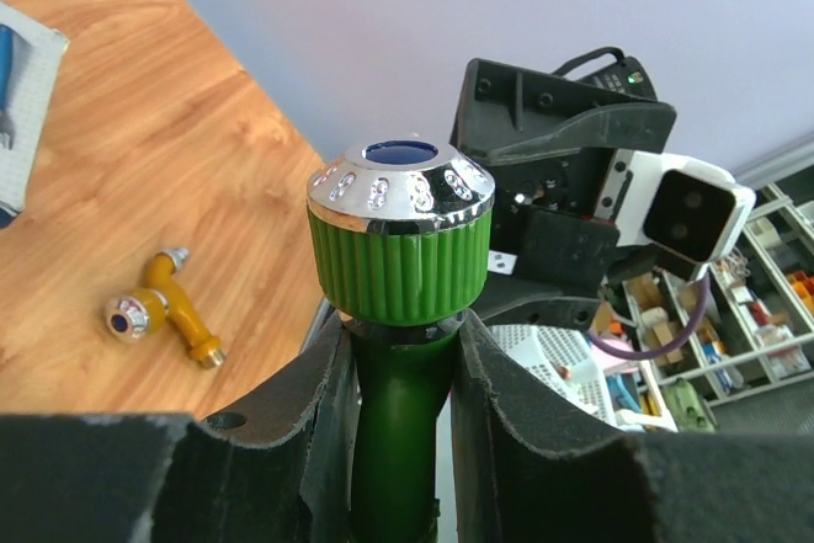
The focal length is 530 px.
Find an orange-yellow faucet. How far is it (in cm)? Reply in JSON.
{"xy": [138, 312], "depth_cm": 40.1}
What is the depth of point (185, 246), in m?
0.51
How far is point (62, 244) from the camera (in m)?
0.41
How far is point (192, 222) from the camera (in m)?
0.53
